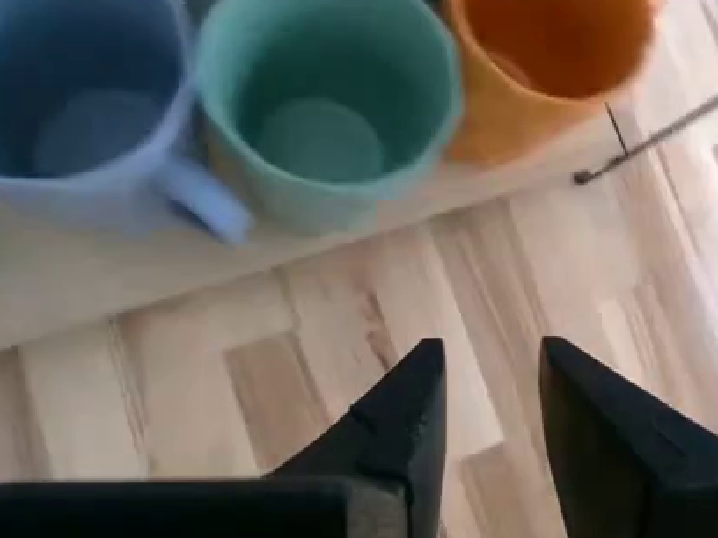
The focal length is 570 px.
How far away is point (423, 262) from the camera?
33.9 centimetres

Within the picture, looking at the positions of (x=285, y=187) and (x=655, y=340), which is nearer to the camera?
(x=285, y=187)

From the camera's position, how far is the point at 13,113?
0.245 metres

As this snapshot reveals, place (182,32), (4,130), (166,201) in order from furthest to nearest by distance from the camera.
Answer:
(4,130), (166,201), (182,32)

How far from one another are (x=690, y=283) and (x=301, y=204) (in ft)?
0.938

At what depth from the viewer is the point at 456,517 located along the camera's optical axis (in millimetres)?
316

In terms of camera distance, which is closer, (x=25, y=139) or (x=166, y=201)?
(x=166, y=201)

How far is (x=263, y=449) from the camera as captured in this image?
1.021 ft

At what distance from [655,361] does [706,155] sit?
0.157 m

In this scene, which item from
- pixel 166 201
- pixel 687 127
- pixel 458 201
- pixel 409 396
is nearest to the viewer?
pixel 409 396

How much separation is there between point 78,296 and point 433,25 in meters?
0.191

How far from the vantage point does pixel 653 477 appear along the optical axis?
0.186 feet

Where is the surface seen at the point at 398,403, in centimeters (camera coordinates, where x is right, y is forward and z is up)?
(0.6, 7.7, -1.8)

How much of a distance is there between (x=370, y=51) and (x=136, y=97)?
11.7 cm

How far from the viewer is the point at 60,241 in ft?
0.897

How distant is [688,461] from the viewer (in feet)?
0.188

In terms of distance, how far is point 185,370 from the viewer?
1.029 feet

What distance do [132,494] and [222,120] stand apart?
16.7cm

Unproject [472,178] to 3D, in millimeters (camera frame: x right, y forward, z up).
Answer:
(62, 302, 49)

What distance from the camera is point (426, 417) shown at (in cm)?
7.3

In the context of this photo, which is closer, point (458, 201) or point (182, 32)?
point (182, 32)

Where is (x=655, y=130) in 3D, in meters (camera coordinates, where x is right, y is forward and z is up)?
(0.209, 0.376, 0.098)

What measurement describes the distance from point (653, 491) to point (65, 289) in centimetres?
26.6
